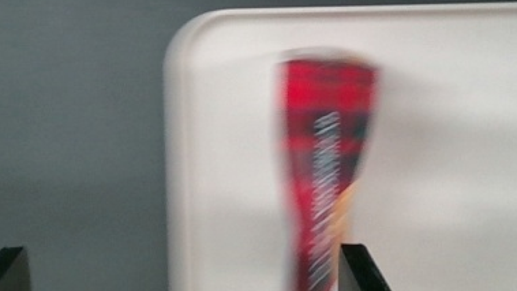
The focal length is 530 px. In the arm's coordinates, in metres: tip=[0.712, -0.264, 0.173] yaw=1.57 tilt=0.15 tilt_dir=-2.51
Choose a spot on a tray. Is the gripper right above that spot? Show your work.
Tray: pixel (516, 100)
Going straight down, the gripper lands at: (222, 153)
Error right in the picture: about 0.176 m
Error up in the picture: about 0.032 m
Picture right, in the arm's axes = (cos(yaw), sin(yaw)) = (cos(1.57), sin(1.57)) = (0.001, 1.000)
Picture up, in the arm's axes = (-sin(yaw), cos(yaw)) = (-1.000, 0.001)
Move = error right * picture right + error up * picture up = 0.176 * (0.001, 1.000) + 0.032 * (-1.000, 0.001) = (-0.032, 0.176) m
Goal = tip + move = (0.712, -0.264) + (-0.032, 0.176) = (0.680, -0.088) m
Length of the move = sqrt((-0.032)^2 + 0.176^2) = 0.179 m
Lined up (within 0.02 m)? 0.179 >= 0.02, so no
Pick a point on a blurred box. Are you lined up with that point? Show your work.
Blurred box: pixel (325, 197)
Going straight down, the gripper lands at: (222, 153)
Error right in the picture: about 0.058 m
Error up in the picture: about -0.015 m
Picture right, in the arm's axes = (cos(yaw), sin(yaw)) = (cos(1.57), sin(1.57)) = (0.001, 1.000)
Picture up, in the arm's axes = (-sin(yaw), cos(yaw)) = (-1.000, 0.001)
Move = error right * picture right + error up * picture up = 0.058 * (0.001, 1.000) + (-0.015) * (-1.000, 0.001) = (0.015, 0.058) m
Goal = tip + move = (0.712, -0.264) + (0.015, 0.058) = (0.727, -0.206) m
Length of the move = sqrt(0.015^2 + 0.058^2) = 0.060 m
Lined up (within 0.02 m)? 0.060 >= 0.02, so no
